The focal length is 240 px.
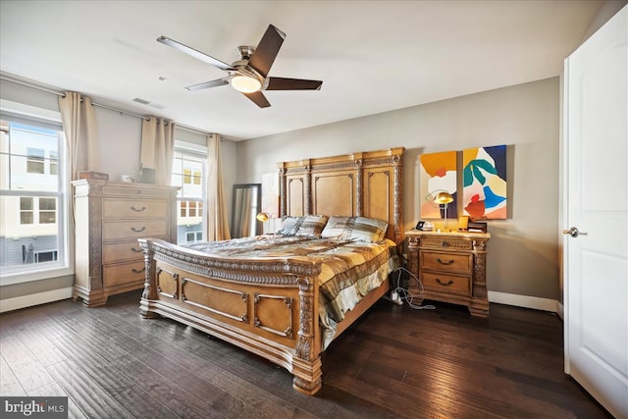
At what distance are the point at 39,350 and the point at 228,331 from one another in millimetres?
1579

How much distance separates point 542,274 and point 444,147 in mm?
1887

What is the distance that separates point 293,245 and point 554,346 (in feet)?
8.44

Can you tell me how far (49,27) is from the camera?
205 centimetres

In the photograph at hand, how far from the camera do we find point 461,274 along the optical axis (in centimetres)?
281

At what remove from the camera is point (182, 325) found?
8.24ft

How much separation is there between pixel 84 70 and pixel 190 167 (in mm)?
2328

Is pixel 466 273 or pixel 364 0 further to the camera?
pixel 466 273

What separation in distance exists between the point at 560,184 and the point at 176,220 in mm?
5122

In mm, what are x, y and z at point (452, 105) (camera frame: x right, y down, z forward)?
(1884, -1412, 3318)

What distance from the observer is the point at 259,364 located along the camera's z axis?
1858 millimetres

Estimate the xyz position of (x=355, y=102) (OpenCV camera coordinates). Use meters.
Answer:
(0.59, -1.52, 3.46)

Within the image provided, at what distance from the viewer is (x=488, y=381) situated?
64.9 inches

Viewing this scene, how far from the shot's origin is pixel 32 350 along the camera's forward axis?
2.03 metres

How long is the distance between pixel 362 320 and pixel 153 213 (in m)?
3.30

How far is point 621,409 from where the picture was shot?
129 centimetres

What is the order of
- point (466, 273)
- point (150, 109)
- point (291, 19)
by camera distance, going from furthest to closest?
point (150, 109) > point (466, 273) > point (291, 19)

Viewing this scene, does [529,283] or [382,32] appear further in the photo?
[529,283]

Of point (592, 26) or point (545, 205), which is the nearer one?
point (592, 26)

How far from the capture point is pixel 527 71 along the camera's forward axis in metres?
2.68

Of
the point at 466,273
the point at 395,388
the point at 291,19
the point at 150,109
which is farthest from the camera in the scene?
the point at 150,109

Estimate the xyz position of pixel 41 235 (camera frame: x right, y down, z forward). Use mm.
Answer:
(-3569, 334, 3205)

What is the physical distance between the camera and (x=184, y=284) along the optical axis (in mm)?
2369
